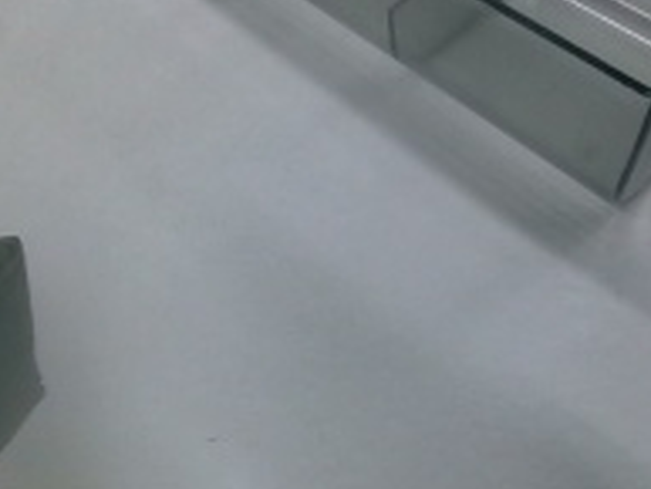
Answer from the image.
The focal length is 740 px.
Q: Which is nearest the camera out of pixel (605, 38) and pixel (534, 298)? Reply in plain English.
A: Pixel (534, 298), it seems.
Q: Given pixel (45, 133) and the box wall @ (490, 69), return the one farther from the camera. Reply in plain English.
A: Looks like pixel (45, 133).
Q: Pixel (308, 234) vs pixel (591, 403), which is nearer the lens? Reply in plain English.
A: I'd say pixel (591, 403).
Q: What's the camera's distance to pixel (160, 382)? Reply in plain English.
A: It's 6 in away.
